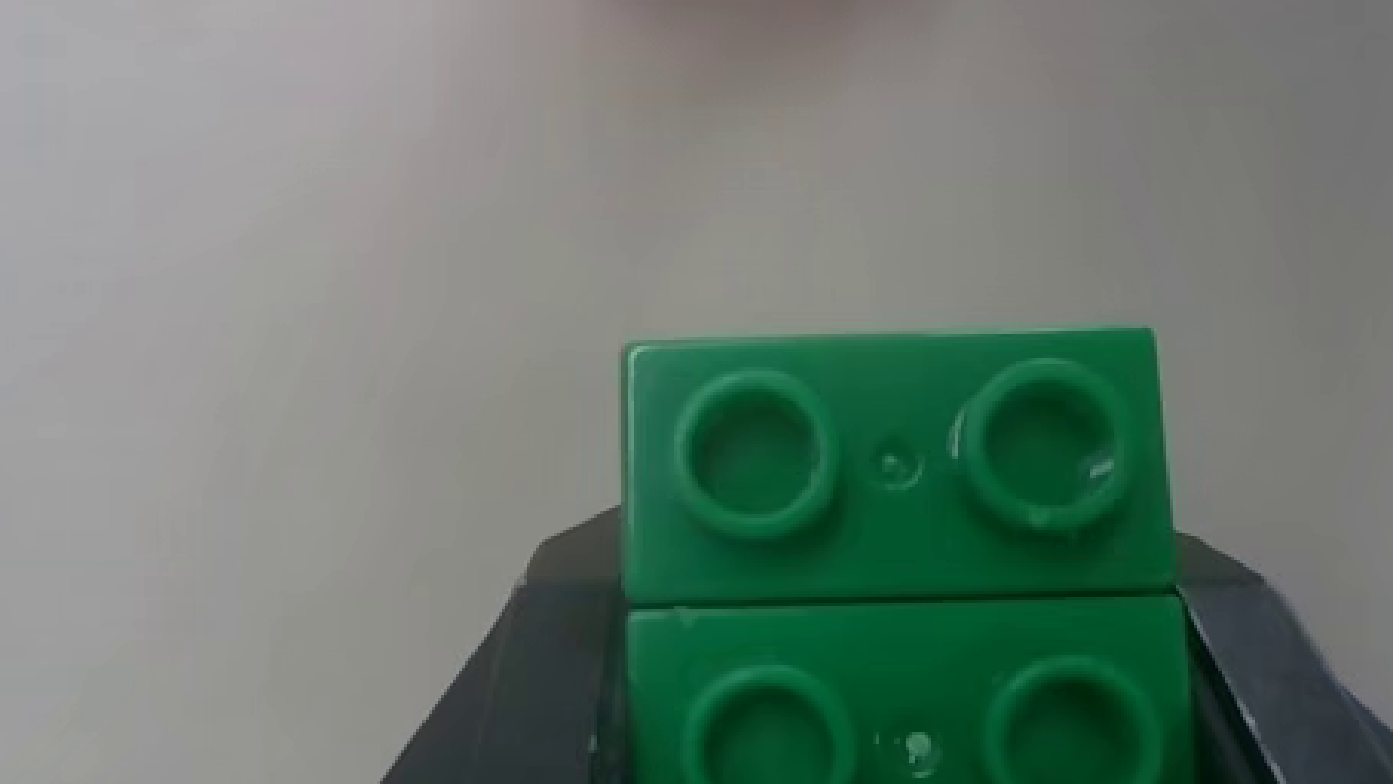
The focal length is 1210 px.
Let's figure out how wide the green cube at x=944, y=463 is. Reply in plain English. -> A gripper closing on the green cube at x=944, y=463 needs an opening of about 1.7 cm.
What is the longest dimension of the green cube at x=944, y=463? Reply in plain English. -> The actual length of the green cube at x=944, y=463 is close to 3.4 cm.
